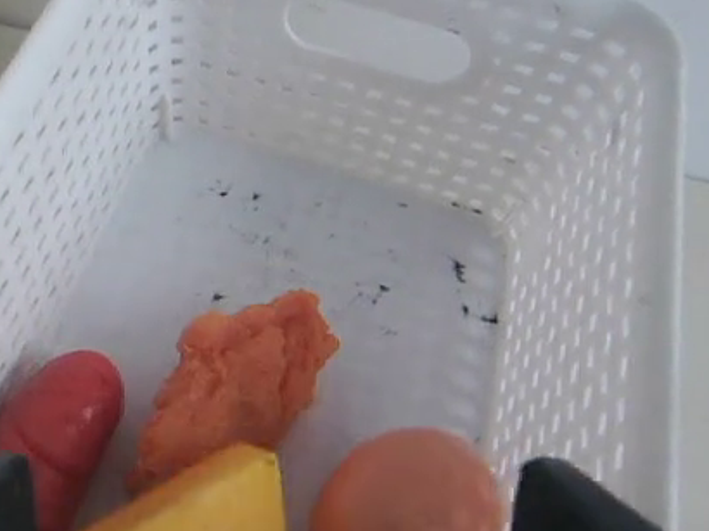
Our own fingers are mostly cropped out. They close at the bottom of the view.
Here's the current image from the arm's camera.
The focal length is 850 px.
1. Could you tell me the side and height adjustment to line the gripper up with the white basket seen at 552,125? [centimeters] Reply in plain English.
Needs 8.0 cm to the right and 3.0 cm up to point at the white basket seen at 552,125.
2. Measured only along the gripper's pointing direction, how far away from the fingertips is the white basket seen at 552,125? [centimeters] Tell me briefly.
About 14.1 cm.
